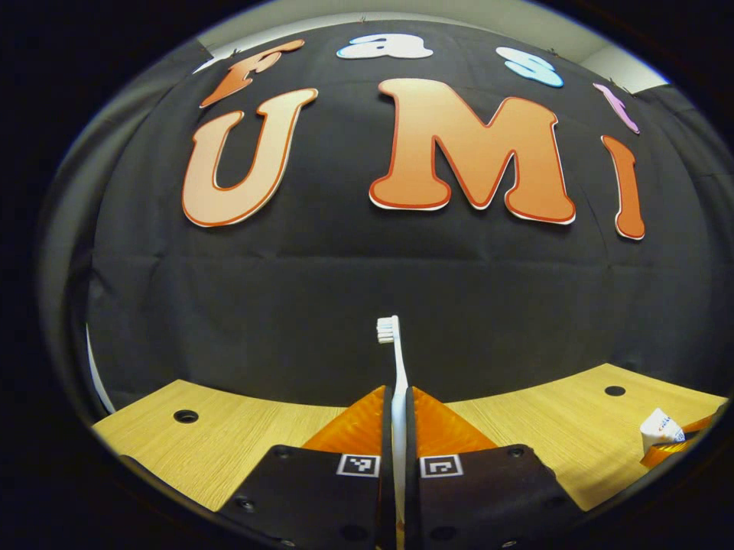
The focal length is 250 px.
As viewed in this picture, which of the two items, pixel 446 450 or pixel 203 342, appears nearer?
pixel 446 450

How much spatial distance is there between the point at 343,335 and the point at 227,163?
16.92 inches

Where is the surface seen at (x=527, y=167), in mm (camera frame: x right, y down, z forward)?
(278, -221, 325)

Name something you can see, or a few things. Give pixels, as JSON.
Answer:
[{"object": "toothpaste", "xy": [660, 428]}]

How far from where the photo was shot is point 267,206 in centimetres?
37.6

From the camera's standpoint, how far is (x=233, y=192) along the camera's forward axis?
0.376 meters

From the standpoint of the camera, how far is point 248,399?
1.345ft

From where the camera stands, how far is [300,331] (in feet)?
1.301

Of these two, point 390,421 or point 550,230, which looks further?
point 550,230

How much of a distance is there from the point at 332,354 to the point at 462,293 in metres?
0.248

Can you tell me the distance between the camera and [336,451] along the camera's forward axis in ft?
0.223

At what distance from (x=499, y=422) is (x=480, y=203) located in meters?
0.435

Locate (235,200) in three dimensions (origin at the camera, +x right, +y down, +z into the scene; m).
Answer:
(-0.239, -0.151, 0.377)

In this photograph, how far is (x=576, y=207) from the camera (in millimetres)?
327

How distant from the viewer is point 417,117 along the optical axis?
12.96 inches

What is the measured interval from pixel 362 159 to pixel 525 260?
338mm

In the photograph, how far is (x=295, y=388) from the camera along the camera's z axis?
407 millimetres
